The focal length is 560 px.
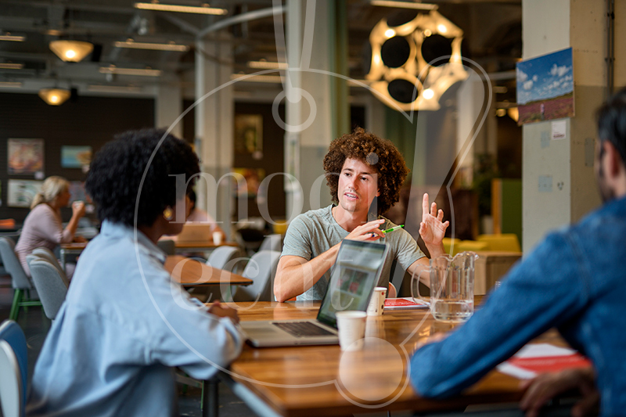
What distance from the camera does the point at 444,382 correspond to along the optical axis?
3.63ft

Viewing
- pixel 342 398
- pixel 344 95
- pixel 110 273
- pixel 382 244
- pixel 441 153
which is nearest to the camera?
pixel 342 398

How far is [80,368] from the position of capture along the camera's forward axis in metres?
1.40

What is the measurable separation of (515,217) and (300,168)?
5.38m

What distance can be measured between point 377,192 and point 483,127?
12827mm

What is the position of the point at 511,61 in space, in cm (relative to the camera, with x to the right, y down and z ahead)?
(409, -303, 1158)

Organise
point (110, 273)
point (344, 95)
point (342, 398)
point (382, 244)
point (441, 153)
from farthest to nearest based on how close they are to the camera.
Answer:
point (441, 153), point (344, 95), point (382, 244), point (110, 273), point (342, 398)

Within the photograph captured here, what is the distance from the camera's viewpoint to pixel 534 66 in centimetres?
439

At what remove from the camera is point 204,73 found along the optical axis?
11898 millimetres

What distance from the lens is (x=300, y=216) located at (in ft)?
8.55

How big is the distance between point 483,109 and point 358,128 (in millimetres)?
11961

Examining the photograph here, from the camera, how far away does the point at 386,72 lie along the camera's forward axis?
25.3 ft

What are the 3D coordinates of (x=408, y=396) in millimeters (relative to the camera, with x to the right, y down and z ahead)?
(196, 383, 1147)

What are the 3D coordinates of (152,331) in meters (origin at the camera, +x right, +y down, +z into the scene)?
(-0.38, 0.29, 1.34)

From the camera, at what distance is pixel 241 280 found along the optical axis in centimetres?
371

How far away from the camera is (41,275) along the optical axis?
11.3 feet

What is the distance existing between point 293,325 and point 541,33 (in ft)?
11.8

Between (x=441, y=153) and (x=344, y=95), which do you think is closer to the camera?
(x=344, y=95)

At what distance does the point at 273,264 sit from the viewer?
3.99 meters

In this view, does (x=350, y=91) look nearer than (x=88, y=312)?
No

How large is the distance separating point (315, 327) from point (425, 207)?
0.87 m

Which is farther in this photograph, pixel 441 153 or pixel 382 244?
pixel 441 153

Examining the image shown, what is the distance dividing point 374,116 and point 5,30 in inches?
403
